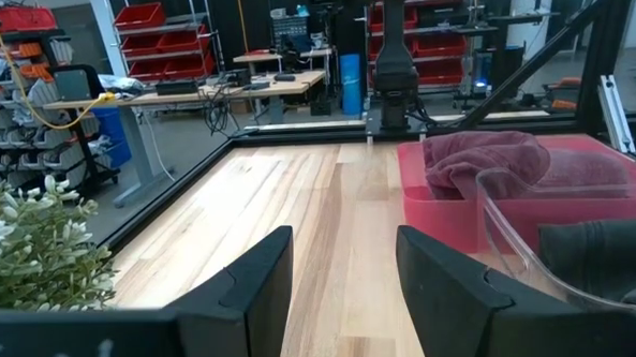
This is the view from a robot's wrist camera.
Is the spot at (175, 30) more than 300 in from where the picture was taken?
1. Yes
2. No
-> 2
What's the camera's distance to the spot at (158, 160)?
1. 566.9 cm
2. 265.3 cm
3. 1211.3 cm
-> 2
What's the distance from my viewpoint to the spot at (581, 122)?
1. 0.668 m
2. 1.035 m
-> 1
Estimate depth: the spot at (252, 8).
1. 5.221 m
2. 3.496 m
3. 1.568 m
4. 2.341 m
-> 2
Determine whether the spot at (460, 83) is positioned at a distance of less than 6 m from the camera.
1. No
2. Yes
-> 2
